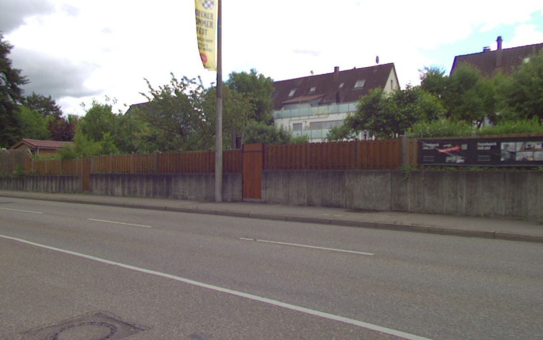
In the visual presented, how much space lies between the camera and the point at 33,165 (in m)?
28.2

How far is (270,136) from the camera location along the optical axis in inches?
865

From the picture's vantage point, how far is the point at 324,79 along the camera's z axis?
56488 millimetres

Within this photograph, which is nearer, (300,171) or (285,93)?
(300,171)

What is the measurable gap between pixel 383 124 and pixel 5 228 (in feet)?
52.4

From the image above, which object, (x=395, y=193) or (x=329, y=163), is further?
(x=329, y=163)

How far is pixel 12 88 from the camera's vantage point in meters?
39.0

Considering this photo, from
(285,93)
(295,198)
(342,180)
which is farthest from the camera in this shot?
(285,93)

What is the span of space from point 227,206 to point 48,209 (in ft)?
23.7

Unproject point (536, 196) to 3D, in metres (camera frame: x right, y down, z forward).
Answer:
(6.47, 0.62, 11.62)

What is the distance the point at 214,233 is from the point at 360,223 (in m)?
3.64

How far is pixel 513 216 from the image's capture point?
39.0ft

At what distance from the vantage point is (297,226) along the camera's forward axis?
11.2 meters

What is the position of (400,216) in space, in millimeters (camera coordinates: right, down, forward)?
(3329, 1187, 12022)

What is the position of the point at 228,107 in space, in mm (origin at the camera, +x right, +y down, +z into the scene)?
(-2630, -3629, 26666)

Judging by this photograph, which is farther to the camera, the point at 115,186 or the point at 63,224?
the point at 115,186

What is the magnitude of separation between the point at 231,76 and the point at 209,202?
33.2 m

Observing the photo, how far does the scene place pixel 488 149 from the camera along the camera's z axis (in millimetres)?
12416

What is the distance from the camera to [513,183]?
11889 mm

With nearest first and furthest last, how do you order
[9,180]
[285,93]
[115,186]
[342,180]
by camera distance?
[342,180], [115,186], [9,180], [285,93]

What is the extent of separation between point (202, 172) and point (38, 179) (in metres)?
14.4

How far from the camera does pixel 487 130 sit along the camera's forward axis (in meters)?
12.9

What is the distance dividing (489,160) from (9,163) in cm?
3020
